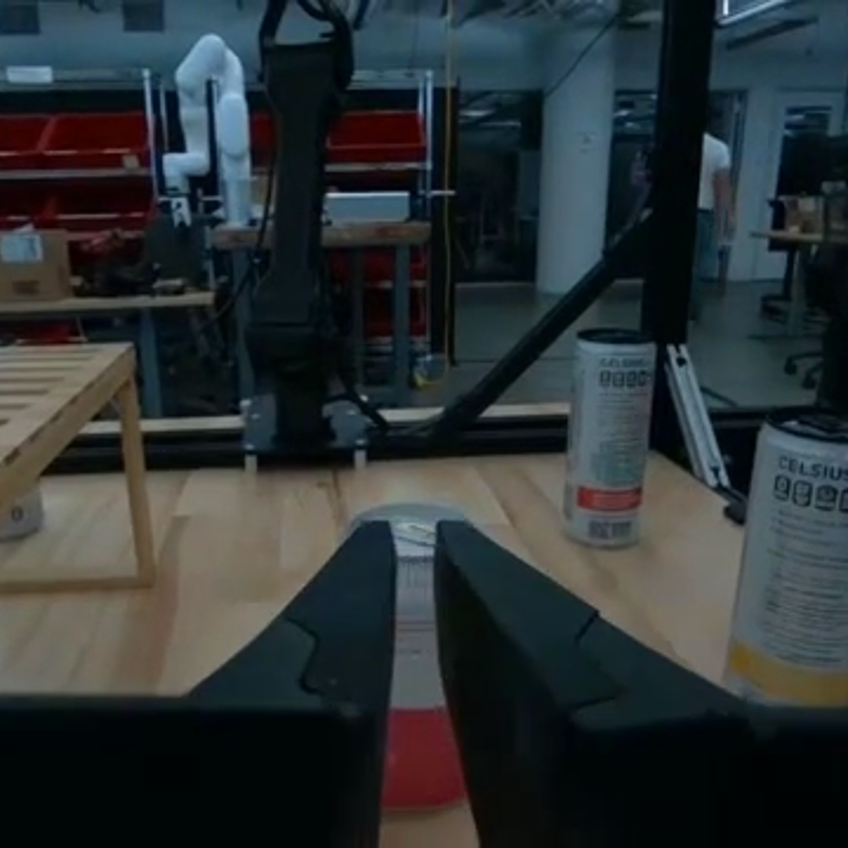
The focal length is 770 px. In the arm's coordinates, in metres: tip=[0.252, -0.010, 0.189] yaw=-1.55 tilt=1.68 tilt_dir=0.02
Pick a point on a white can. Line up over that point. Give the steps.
White can: pixel (830, 460)
Going straight down, the gripper lands at: (424, 808)
Error right in the picture ≈ 0.185 m
Error up in the picture ≈ 0.200 m
Picture right, in the arm's axes = (cos(yaw), sin(yaw)) = (cos(-1.55), sin(-1.55)) = (0.021, -1.000)
Picture up, in the arm's axes = (-sin(yaw), cos(yaw)) = (1.000, 0.021)
Move = error right · picture right + error up · picture up = 0.185 · (0.021, -1.000) + 0.200 · (1.000, 0.021) = (0.204, -0.181) m
New position = tip + move = (0.252, -0.010) + (0.204, -0.181) = (0.456, -0.191) m
Distance to move = √(0.204² + (-0.181)²) = 0.273 m
Lined up to begin with (within 0.02 m)? 0.273 ≥ 0.02, so no
